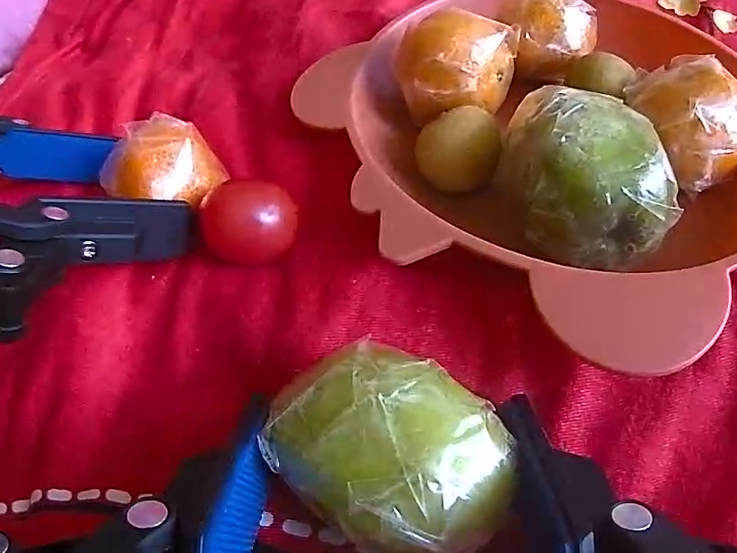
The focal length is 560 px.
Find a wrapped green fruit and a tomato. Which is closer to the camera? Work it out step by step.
Wrapped green fruit: pixel (396, 463), depth ≈ 8.9 cm
Tomato: pixel (248, 221), depth ≈ 15.3 cm
Compare the depths: 8.9 < 15.3
Closer to the camera: wrapped green fruit
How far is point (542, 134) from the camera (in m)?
0.129
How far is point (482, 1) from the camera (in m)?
0.204
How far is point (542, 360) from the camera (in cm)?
12.8
